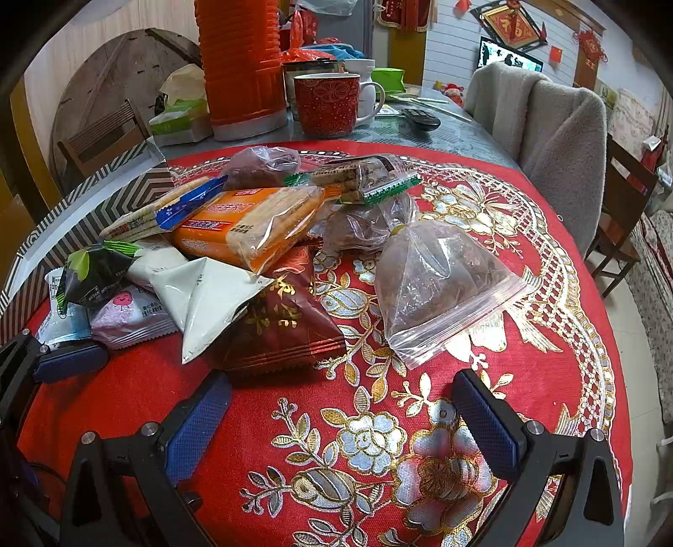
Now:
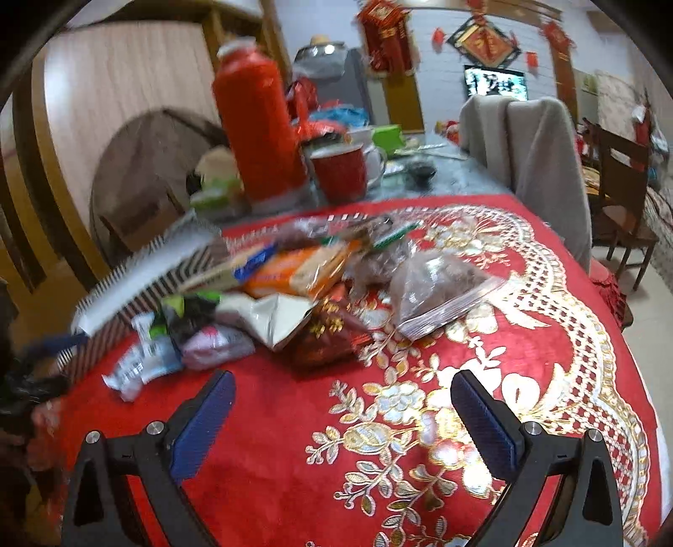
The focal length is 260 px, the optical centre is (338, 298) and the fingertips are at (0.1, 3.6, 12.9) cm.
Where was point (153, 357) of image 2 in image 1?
[64, 323]
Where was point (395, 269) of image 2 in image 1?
[386, 236]
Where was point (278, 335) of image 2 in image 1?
[197, 329]
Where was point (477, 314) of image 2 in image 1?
[484, 322]
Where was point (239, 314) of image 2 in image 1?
[151, 282]
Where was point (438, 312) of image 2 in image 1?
[446, 320]
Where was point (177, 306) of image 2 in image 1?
[80, 264]
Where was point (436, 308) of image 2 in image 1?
[445, 314]
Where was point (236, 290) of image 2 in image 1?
[163, 239]
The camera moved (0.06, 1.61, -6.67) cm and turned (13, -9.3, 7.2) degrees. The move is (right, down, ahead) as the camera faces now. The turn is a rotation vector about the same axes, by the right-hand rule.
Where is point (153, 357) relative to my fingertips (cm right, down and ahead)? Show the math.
In image 1: (64, 323)
Lens distortion: too large to triangulate
Depth ≈ 18.2 cm
Right of the camera ≈ -16.2 cm
Down from the camera ≈ 5.2 cm
Offset = (right, down, depth) - fingertips = (-16.2, 5.2, 18.2) - (0.1, 3.6, 12.9) = (-16.3, 1.6, 5.3) cm
Between the fingers? no
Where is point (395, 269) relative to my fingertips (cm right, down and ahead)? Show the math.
In image 1: (386, 236)
Lens distortion: small
With the camera's turn undone = (386, 236) rotated by (-13, 9.3, -7.2) degrees = (425, 287)
Shift in x = 425 - 395 = 30 px
Pixels from centre = 425 - 338 = 87 px
Depth = (focal length * move right - pixels from centre * move ahead) / shift = (260 * 0.06 - 87 * (-6.67)) / 30 = (15.6 - (-580.29)) / 30 = 595.89 / 30 = 19.9 cm
Right of the camera ≈ 4.5 cm
Down from the camera ≈ -2.3 cm
Offset = (right, down, depth) - fingertips = (4.5, -2.3, 19.9) - (0.1, 3.6, 12.9) = (4.4, -5.9, 7.0) cm
Between the fingers? no
